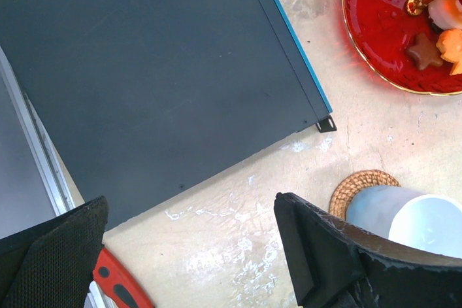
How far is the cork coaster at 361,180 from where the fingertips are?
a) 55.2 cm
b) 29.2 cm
b) 29.2 cm
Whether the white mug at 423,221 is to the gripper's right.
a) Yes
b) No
a) Yes
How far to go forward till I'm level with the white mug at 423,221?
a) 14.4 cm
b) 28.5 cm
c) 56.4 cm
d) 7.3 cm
d) 7.3 cm
